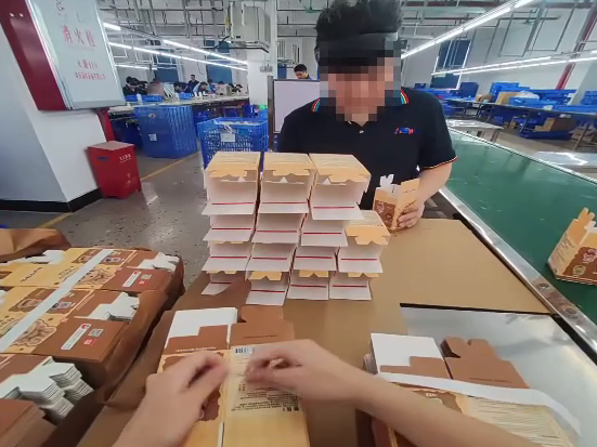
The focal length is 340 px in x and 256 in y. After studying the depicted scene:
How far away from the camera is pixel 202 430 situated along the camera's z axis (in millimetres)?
278

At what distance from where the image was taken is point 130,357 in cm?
42.3

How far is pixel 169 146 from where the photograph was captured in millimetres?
3940

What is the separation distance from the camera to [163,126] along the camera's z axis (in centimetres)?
396.0

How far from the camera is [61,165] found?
2.33 meters

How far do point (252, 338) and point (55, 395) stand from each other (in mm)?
225

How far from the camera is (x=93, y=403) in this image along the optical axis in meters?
0.36

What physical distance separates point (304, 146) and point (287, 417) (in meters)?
0.87

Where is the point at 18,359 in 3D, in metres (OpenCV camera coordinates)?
(-0.332, 0.213, 0.384)

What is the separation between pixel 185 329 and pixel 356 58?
2.714 feet

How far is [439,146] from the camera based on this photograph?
3.341 ft

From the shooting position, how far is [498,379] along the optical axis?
31.8 cm

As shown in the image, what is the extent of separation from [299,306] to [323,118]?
2.311 feet

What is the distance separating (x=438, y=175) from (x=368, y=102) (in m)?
0.34

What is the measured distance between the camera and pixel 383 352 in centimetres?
35.0

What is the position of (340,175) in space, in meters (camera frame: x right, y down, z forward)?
(0.054, -0.080, 0.435)

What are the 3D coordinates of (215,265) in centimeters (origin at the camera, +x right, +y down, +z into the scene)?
(-13.8, 9.3, 55.5)
